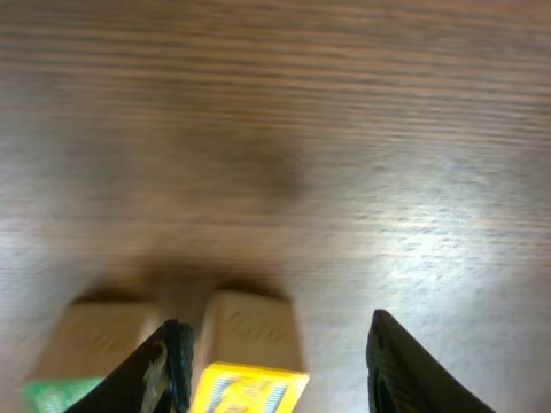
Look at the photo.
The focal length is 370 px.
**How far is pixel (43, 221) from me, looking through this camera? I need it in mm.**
I'd estimate 112 millimeters.

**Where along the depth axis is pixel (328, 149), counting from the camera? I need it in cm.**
10.8 centimeters.

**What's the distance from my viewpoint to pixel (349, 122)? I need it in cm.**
Close to 10.4 centimeters.

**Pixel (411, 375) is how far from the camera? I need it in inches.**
Depth: 2.5 inches.

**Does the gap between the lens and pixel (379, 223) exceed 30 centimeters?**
no

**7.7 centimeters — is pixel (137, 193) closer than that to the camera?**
no

